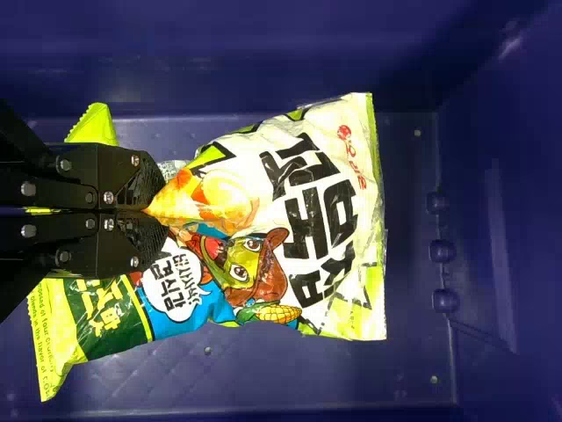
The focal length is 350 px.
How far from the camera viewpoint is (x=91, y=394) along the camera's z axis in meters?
0.221

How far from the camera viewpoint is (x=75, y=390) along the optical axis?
0.723ft

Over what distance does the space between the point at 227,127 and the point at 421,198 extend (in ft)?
0.458

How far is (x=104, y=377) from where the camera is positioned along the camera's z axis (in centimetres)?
22.1

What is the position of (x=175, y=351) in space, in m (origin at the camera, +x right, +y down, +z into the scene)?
(-0.071, 0.093, 0.223)

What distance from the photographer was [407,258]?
23.1cm

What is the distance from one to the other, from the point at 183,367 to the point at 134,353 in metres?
0.033

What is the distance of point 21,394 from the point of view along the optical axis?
218 mm

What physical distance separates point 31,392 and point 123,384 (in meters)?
0.057

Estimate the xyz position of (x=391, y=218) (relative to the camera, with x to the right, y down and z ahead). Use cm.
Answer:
(7.1, 0.6, 23.2)

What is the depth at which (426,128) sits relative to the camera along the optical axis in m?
0.238

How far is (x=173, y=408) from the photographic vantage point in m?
0.221

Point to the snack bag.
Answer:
(307, 220)

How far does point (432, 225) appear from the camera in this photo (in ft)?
0.764

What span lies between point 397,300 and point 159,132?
7.67 inches
